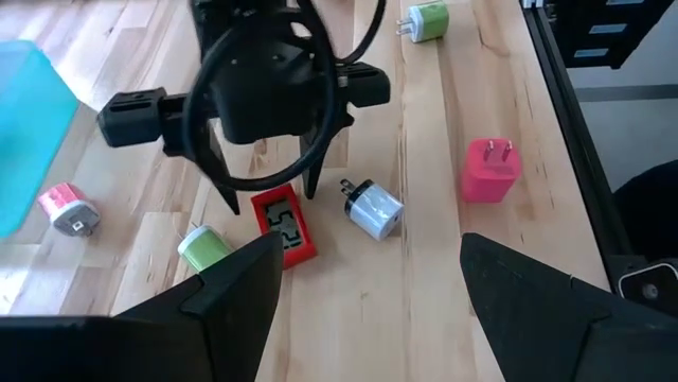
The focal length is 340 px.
1. What lateral correction lines the TCP up with the white plug, in mm?
13 mm right
2. How far in front of the end effector tip, along its axis, is the white plug, in mm?
approximately 131 mm
